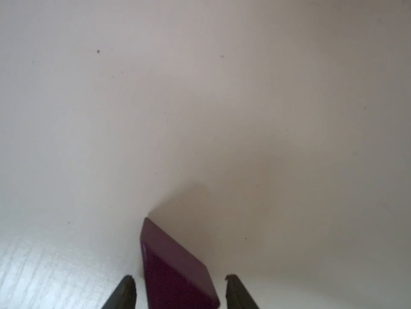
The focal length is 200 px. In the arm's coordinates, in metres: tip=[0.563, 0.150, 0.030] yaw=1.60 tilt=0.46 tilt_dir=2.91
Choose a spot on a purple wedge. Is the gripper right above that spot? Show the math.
Purple wedge: pixel (175, 292)
Where the gripper would land: (178, 289)
Offset right in the picture ≈ -0.004 m
Offset up in the picture ≈ 0.009 m
Picture right, in the arm's axes = (cos(yaw), sin(yaw)) = (cos(1.60), sin(1.60)) = (-0.029, 1.000)
Picture up, in the arm's axes = (-sin(yaw), cos(yaw)) = (-1.000, -0.029)
Move = offset right * picture right + offset up * picture up = -0.004 * (-0.029, 1.000) + 0.009 * (-1.000, -0.029) = (-0.009, -0.004) m
Target = tip + move = (0.563, 0.150) + (-0.009, -0.004) = (0.554, 0.146) m
Length of the move = sqrt((-0.009)^2 + (-0.004)^2) = 0.010 m
Lined up (within 0.02 m)? 0.010 < 0.02, so yes
